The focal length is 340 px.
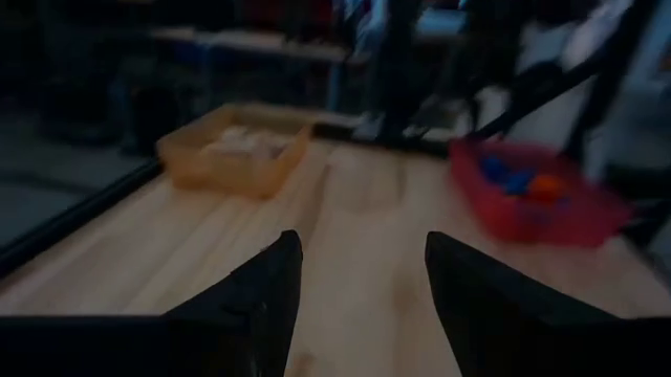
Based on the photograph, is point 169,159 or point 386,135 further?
point 386,135

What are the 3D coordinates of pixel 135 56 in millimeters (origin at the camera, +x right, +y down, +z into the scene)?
(-1880, -1264, 3127)

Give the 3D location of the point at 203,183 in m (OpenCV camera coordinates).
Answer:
(-0.200, -0.012, 0.507)

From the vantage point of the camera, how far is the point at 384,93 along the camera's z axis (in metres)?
0.700

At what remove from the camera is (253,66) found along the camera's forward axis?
3.560m

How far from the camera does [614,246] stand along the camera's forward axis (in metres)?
0.481

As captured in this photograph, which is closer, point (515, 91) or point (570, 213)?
point (570, 213)

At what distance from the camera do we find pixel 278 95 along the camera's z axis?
368.1 cm

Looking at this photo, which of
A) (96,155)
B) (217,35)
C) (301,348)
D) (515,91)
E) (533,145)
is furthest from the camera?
(217,35)

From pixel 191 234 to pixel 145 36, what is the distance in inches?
133.64

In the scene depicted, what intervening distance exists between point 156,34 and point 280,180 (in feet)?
10.332

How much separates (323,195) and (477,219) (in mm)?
238

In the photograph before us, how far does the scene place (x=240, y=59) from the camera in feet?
11.593

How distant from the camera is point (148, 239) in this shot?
405mm

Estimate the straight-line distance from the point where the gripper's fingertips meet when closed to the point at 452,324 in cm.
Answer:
3.3

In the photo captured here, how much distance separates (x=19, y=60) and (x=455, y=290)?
377.5cm

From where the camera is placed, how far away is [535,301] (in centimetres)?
6.4

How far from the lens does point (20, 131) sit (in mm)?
2559

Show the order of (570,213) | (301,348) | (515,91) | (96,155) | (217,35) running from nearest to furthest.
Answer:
(301,348) → (570,213) → (515,91) → (96,155) → (217,35)

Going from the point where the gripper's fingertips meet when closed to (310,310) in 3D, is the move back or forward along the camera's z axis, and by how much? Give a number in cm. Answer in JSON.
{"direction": "forward", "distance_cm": 22.5}

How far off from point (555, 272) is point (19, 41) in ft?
12.209

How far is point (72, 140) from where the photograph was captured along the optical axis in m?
2.439

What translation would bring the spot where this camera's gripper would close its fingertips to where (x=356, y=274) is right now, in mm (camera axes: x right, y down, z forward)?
(12, 75, 275)

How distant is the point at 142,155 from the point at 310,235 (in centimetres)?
239.7

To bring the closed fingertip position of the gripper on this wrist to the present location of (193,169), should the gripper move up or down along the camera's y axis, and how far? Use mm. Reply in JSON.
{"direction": "up", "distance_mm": 52}

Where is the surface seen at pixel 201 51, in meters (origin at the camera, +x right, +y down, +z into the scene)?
(-1.316, -1.355, 3.264)

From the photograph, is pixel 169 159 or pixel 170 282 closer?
pixel 170 282
